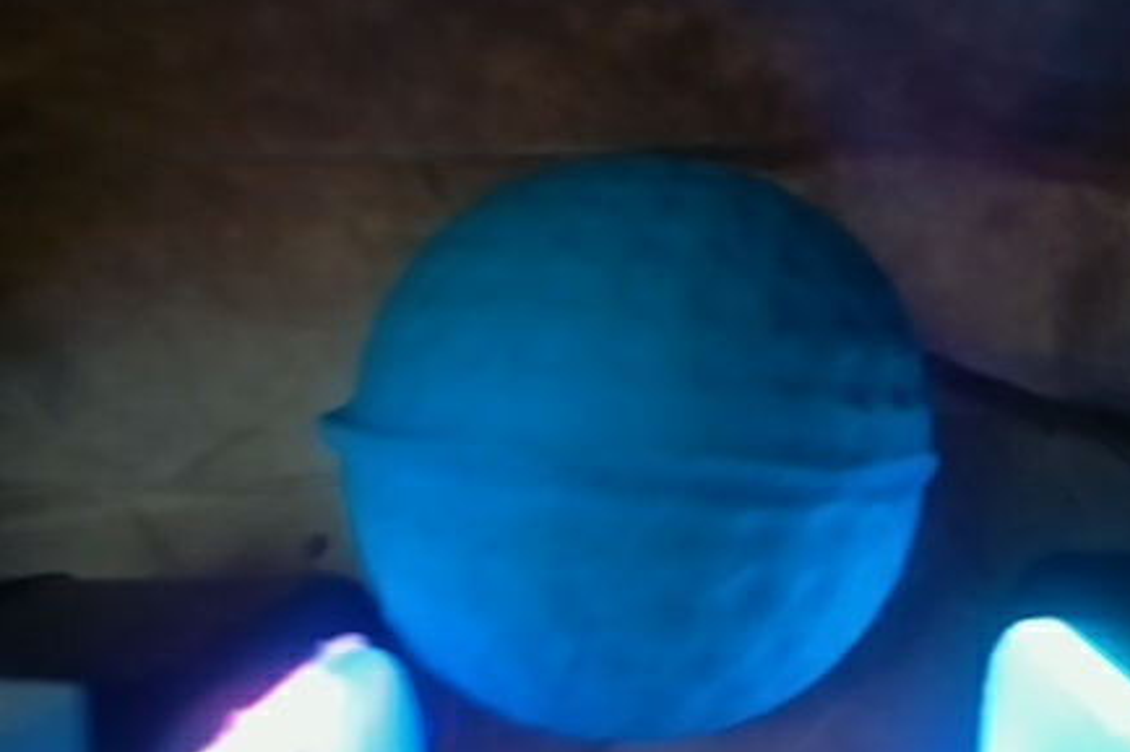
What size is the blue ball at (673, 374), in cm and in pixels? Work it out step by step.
True size ≈ 3.8 cm
Opposite edges: (505, 712), (769, 183)
Apparent size = √((769 − 505)² + (712 − 183)²) = 591 px
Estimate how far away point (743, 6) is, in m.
0.056
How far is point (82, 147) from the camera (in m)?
0.069
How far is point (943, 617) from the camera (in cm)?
6.8
